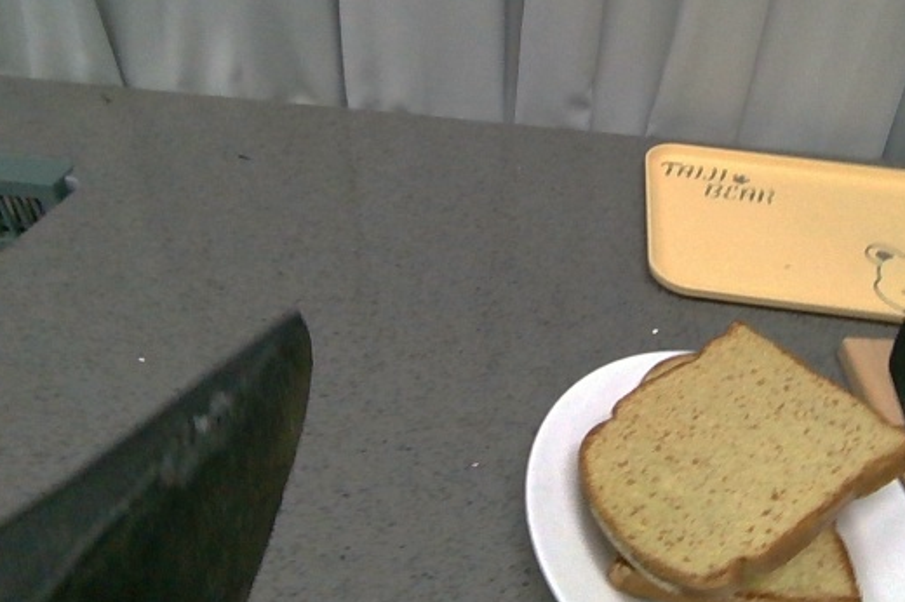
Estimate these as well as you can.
**how far forward along the gripper's pointing direction is the plate located at x=564, y=562 relative to the finger tips
[cm]**
11.7 centimetres along the approach axis.

